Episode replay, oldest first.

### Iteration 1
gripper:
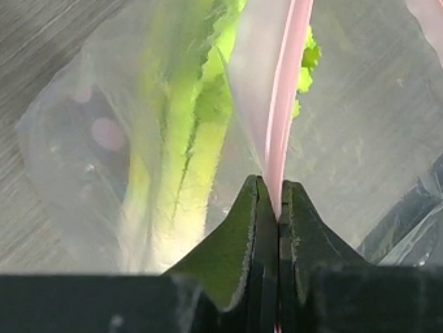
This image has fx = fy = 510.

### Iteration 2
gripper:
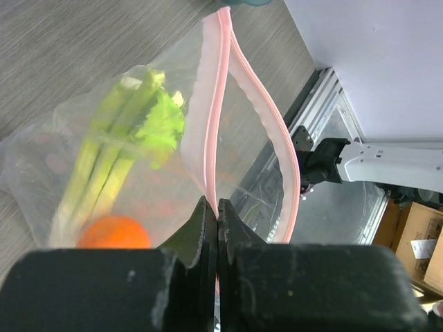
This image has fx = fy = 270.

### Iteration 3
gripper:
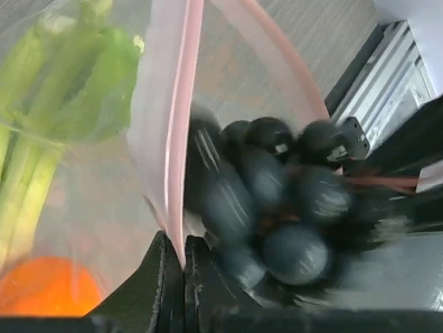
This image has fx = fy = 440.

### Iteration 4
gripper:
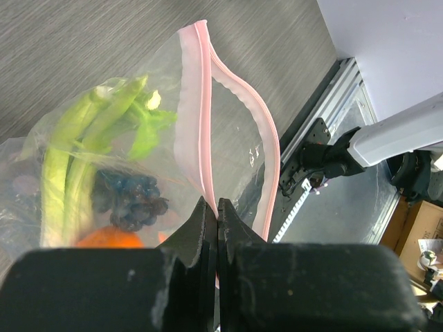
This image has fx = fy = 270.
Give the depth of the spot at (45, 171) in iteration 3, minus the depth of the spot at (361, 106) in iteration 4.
-38.0 centimeters

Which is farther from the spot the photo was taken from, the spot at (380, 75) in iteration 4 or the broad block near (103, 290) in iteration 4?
the spot at (380, 75) in iteration 4

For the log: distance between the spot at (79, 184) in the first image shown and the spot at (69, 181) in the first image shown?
0.8 centimeters

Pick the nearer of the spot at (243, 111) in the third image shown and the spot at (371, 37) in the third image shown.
the spot at (243, 111) in the third image shown

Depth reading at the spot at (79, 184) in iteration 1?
40.7 centimeters

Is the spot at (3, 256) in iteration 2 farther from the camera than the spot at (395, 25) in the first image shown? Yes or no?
no

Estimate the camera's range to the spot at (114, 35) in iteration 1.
38.9 centimeters

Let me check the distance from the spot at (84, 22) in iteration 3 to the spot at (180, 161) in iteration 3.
30.7 centimeters

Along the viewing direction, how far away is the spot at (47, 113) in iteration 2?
34.8 centimeters

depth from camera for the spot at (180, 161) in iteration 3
13.1 centimeters

